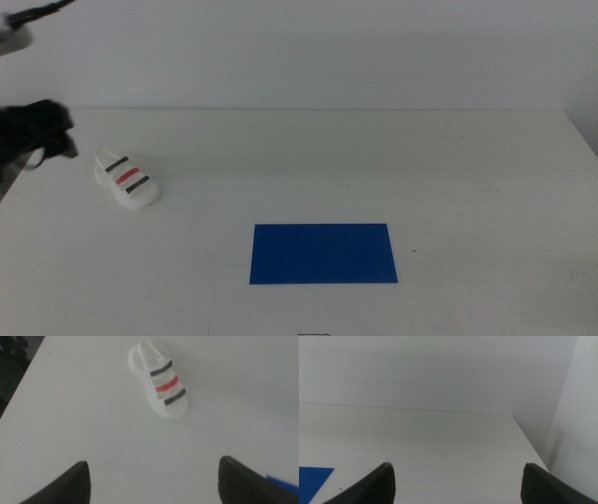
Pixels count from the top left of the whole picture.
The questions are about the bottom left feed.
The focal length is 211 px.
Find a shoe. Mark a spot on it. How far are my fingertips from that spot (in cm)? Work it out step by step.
Where the fingertips would meet: at (158, 471), depth ~ 11.9 cm
Shoe: at (159, 381), depth ~ 30.9 cm
Ahead = object depth - fingertip depth = 30.9 - 11.9 = 19.0 cm
Right of the fingertips ~ 0.8 cm
Down from the fingertips ~ -8.7 cm
Distance = sqrt(ahead**2 + right**2 + down**2) = sqrt(19.0**2 + 0.8**2 + (-8.7)**2) = 20.9 cm
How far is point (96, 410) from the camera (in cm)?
32.3
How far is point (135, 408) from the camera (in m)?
0.334
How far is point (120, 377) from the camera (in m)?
0.344
